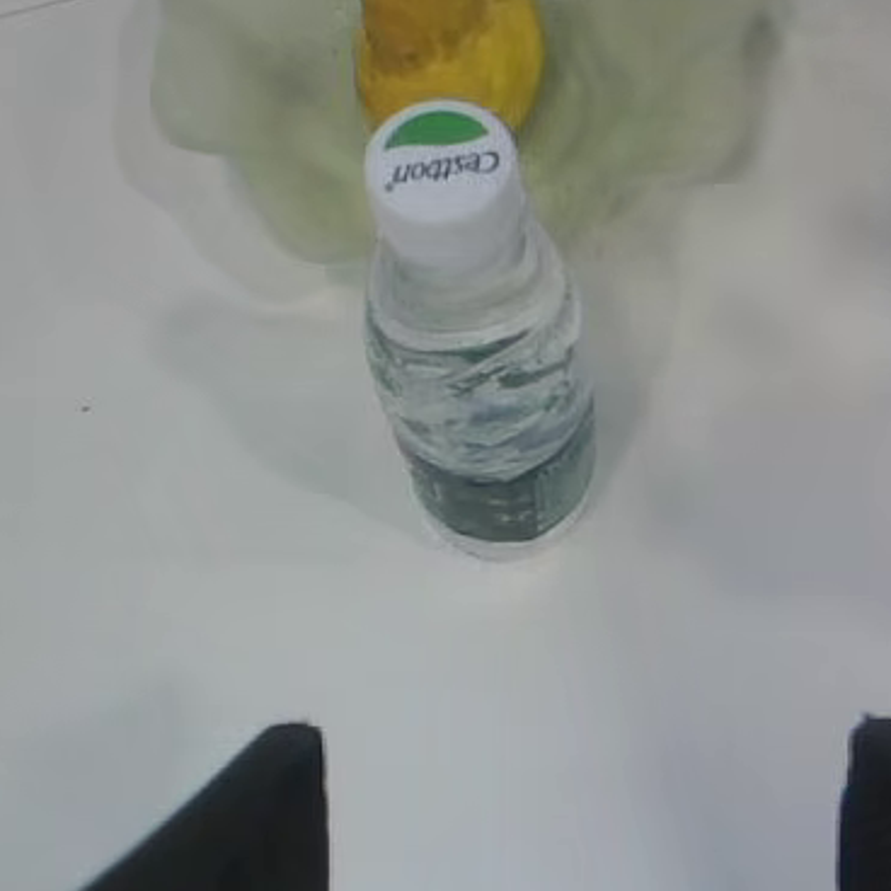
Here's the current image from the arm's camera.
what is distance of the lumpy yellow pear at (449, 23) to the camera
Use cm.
The z-distance from the camera to the lumpy yellow pear at (449, 23) is 39.3 centimeters.
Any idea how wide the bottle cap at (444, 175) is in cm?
The bottle cap at (444, 175) is roughly 3.0 centimeters across.
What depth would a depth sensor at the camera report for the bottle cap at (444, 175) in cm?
The bottle cap at (444, 175) lies at roughly 24.0 centimeters from the camera.
